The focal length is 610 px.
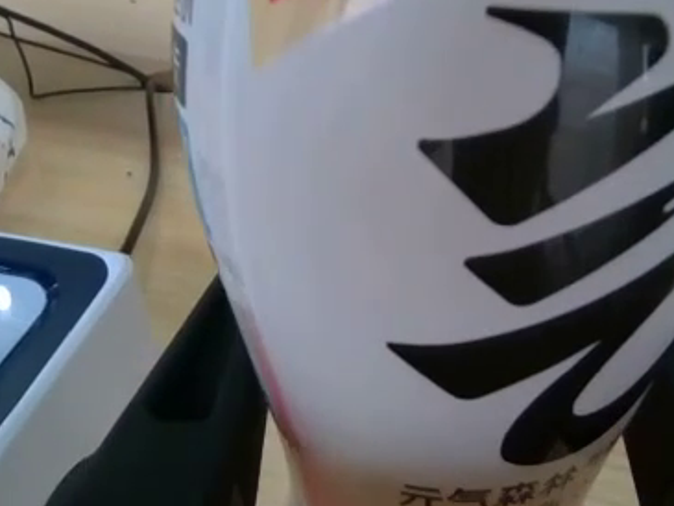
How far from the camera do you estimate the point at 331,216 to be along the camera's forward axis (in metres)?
0.061

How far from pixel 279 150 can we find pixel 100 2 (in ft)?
1.619

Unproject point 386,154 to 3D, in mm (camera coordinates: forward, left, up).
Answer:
(56, -5, 9)

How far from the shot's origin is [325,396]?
0.247ft

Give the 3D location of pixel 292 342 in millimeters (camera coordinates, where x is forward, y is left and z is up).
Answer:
(73, 5, -11)

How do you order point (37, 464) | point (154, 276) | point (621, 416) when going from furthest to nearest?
point (154, 276) > point (37, 464) > point (621, 416)

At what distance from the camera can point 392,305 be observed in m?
0.064

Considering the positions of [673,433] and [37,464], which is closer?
[673,433]

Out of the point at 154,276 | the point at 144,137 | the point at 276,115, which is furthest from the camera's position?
the point at 144,137

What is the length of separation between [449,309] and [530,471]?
0.101 ft

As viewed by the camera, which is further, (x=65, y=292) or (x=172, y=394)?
(x=65, y=292)

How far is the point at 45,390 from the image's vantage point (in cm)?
13.8

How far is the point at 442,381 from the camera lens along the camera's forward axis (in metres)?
0.068

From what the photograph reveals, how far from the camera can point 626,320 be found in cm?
6.5

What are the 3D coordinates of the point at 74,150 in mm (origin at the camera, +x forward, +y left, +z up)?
(376, 154, 61)

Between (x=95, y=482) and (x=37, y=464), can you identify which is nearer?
(x=95, y=482)

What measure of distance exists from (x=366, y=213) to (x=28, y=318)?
0.402 ft

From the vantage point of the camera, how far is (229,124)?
62 mm

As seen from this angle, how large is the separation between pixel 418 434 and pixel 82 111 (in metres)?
0.407

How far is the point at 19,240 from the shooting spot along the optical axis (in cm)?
17.1

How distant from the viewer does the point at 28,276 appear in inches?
6.38

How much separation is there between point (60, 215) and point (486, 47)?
0.310 m
